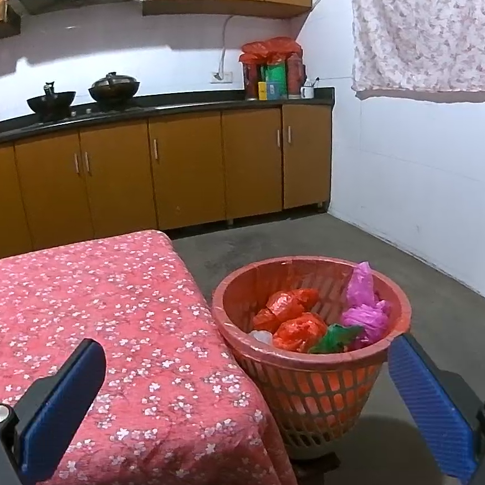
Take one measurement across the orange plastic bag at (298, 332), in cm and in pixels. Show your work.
Physical span ≈ 5.1 cm
Edge pixels: (286, 321), (312, 346)
Apparent span = √((312 - 286)² + (346 - 321)²) = 36 px
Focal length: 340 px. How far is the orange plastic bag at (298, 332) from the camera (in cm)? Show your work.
Distance from the camera = focal length · physical span / apparent span = 340 · 5.1 / 36 = 48.2 cm
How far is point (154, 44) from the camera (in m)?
1.990
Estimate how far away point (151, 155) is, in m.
1.747
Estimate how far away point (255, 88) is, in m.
2.228
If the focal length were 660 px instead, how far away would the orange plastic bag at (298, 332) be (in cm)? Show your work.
Distance from the camera = focal length · physical span / apparent span = 660 · 5.1 / 36 = 93.5 cm
